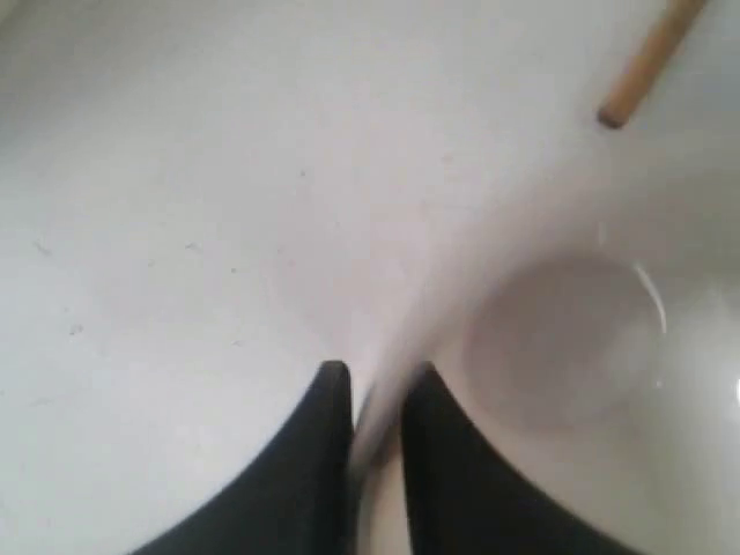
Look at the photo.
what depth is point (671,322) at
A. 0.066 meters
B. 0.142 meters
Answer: B. 0.142 meters
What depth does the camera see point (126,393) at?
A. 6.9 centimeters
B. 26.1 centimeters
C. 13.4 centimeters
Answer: C. 13.4 centimeters
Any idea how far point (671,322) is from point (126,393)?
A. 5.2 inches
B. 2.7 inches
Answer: A. 5.2 inches
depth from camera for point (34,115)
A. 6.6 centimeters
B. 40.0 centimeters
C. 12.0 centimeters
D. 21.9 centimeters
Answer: C. 12.0 centimeters
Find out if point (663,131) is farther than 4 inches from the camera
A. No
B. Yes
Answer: B. Yes
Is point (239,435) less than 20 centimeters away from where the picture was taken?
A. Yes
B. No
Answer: A. Yes
